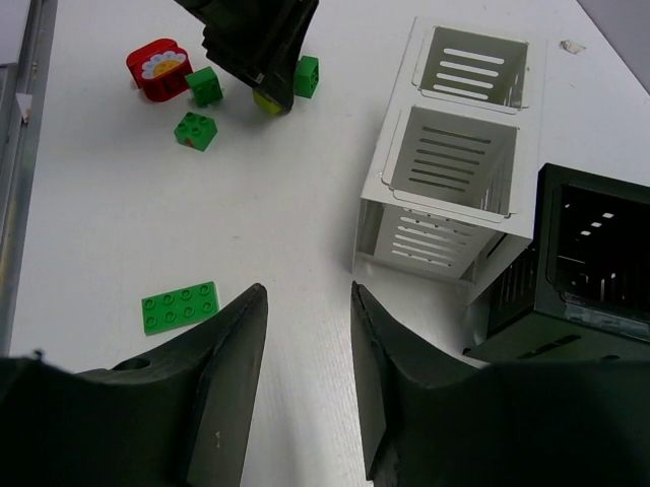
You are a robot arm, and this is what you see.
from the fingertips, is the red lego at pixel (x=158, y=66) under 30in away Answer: Yep.
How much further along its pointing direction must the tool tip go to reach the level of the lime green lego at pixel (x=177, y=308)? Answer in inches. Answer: 3.7in.
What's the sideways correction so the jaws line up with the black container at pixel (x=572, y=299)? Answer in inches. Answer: Right by 5.6in.
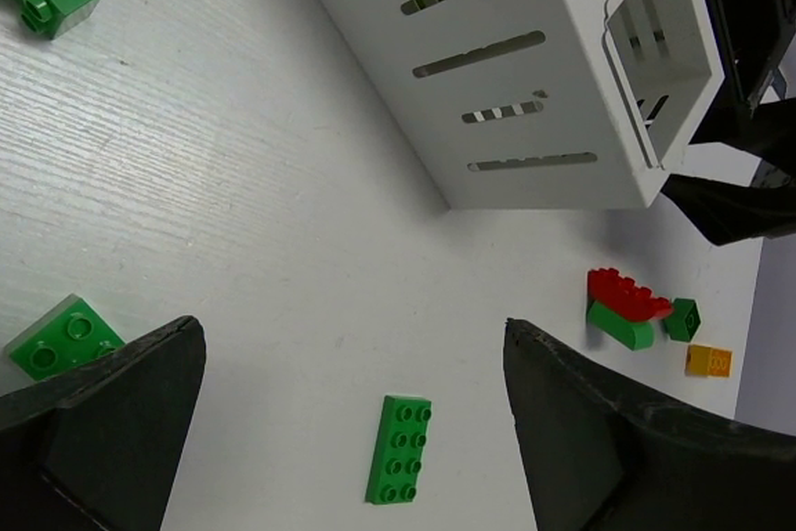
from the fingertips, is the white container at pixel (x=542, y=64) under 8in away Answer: Yep.
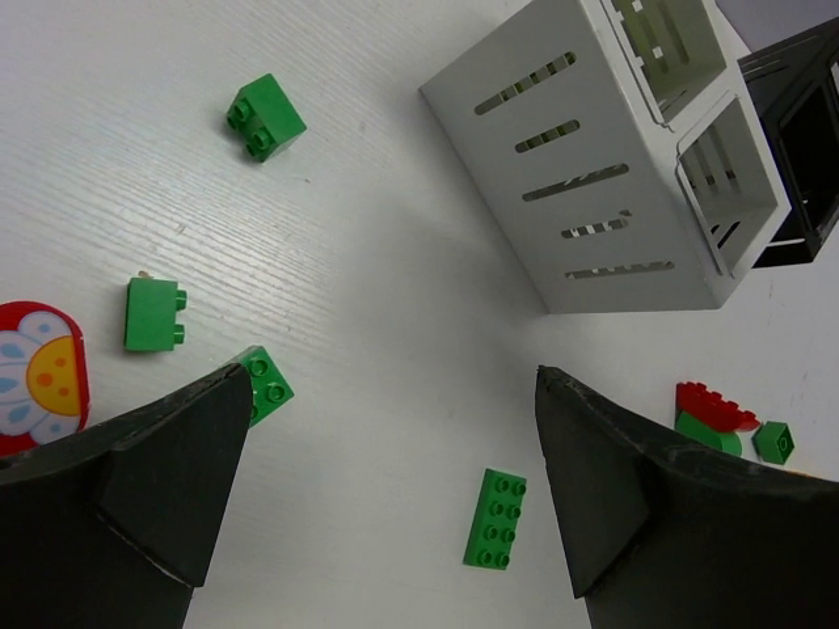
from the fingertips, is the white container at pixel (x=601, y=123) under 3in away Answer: Nope.
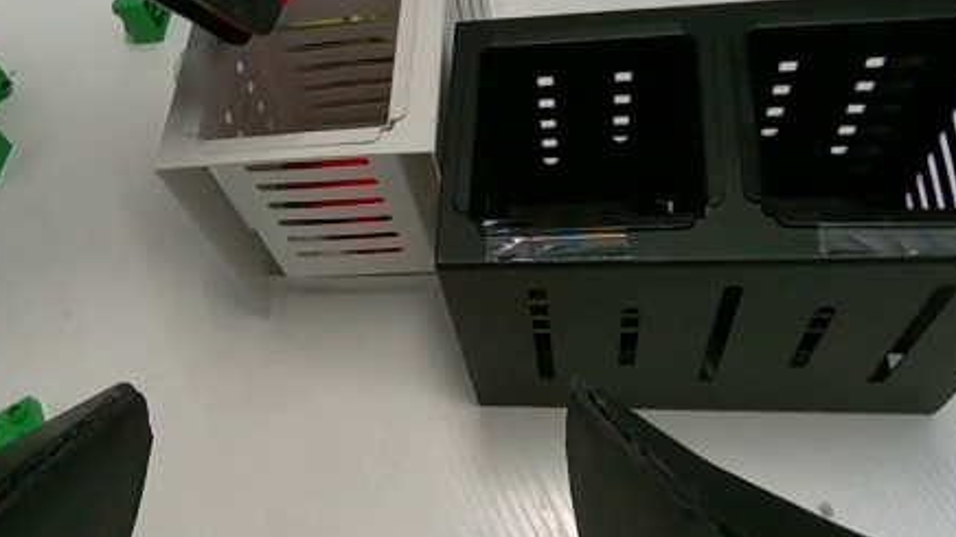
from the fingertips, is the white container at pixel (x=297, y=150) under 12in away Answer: Yep.
